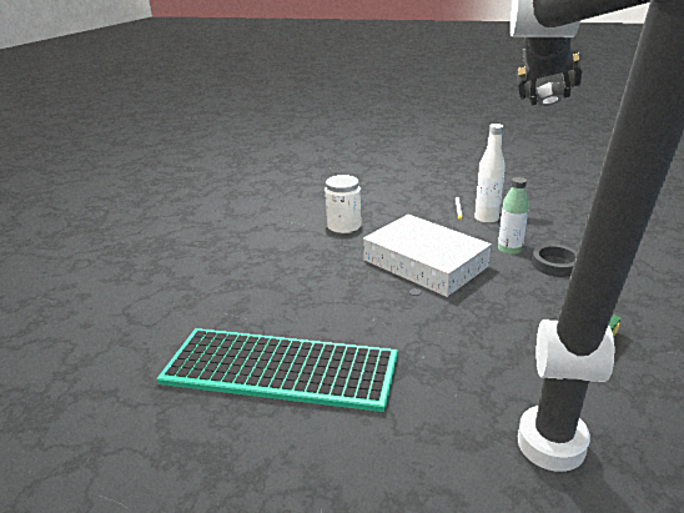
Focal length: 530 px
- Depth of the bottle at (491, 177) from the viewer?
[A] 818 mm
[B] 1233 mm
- [B]
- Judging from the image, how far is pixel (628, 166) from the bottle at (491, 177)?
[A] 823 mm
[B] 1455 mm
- [A]
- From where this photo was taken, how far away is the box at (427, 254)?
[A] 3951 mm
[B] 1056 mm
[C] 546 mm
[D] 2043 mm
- [B]
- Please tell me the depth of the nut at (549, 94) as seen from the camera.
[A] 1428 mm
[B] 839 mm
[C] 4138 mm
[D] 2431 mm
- [B]
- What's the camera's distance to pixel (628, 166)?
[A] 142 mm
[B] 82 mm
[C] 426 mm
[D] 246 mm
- [C]
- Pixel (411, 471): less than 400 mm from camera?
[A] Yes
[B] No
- [B]
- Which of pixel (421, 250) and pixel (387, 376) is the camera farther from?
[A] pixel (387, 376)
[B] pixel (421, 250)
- [B]
